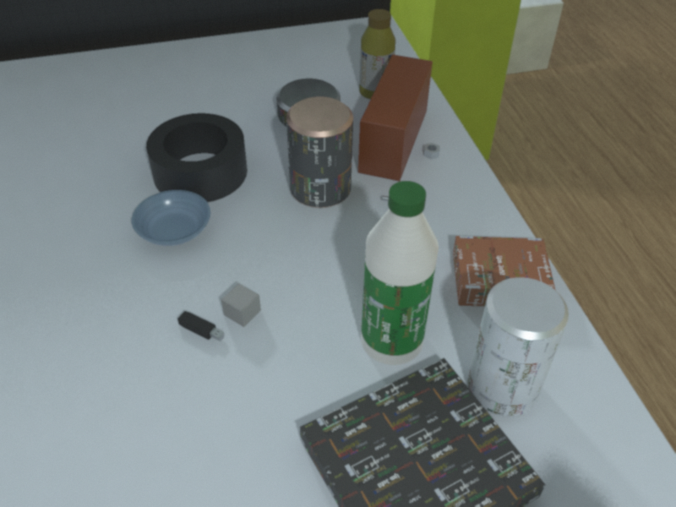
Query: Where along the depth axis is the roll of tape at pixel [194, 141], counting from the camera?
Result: ~89.2 cm.
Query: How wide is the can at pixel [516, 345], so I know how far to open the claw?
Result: ~6.3 cm.
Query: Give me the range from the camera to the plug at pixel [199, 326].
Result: ~69.9 cm.
